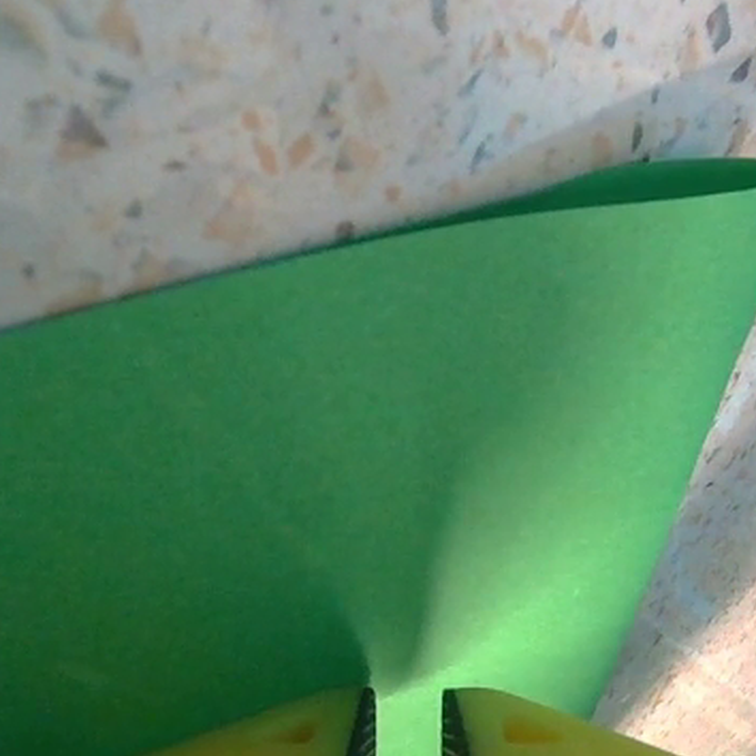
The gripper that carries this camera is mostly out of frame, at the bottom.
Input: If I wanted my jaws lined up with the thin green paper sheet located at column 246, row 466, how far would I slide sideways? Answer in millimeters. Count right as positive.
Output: -12
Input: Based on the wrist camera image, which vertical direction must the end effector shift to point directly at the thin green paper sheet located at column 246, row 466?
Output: up
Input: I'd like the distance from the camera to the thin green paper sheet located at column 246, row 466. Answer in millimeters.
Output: 62
